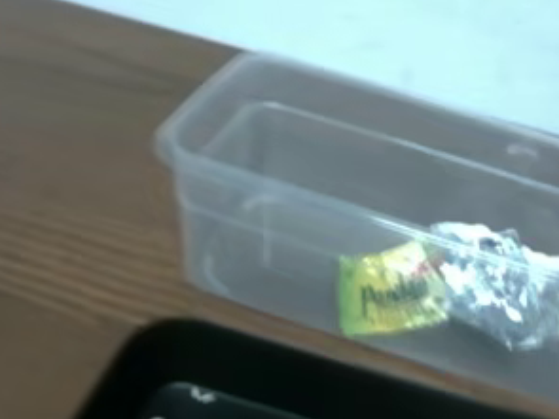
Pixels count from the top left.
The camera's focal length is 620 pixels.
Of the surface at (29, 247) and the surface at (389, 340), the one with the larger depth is the surface at (29, 247).
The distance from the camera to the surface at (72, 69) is 56.9 cm.
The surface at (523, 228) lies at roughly 39.5 cm from the camera.
